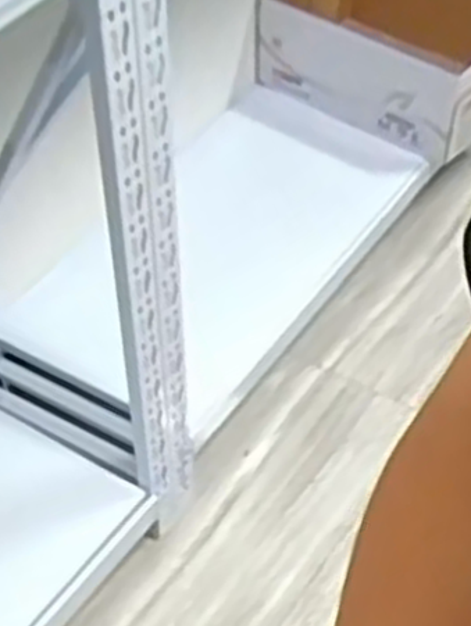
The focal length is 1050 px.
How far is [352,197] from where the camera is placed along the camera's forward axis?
1.90 meters

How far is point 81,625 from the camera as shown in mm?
1396

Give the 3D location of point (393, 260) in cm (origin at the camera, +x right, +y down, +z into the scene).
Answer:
(28.4, -9.1, 193.2)

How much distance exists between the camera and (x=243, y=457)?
1.64 m

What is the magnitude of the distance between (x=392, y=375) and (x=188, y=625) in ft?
1.92

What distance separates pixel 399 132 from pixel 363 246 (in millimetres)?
235

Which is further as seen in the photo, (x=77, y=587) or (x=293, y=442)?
(x=293, y=442)

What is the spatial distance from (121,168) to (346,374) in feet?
2.59

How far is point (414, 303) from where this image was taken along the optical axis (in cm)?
190.2

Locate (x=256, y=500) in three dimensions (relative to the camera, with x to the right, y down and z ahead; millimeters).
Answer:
(32, 287, 1584)

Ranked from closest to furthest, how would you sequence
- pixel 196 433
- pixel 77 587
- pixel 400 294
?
1. pixel 77 587
2. pixel 196 433
3. pixel 400 294

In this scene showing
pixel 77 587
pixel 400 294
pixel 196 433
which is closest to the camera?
pixel 77 587

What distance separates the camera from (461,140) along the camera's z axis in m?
1.96

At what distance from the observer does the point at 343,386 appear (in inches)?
69.09

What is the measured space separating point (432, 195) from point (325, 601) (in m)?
0.86

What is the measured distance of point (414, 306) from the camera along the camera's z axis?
1900mm

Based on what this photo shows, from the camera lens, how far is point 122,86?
105.1 centimetres

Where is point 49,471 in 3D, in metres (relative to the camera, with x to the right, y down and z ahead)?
(-0.261, 0.220, 1.440)

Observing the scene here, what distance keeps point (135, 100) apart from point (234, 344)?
27.24 inches

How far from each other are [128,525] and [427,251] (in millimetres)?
831

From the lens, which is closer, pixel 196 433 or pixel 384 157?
pixel 196 433

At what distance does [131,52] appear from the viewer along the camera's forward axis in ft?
3.42

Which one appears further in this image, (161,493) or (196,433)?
(196,433)
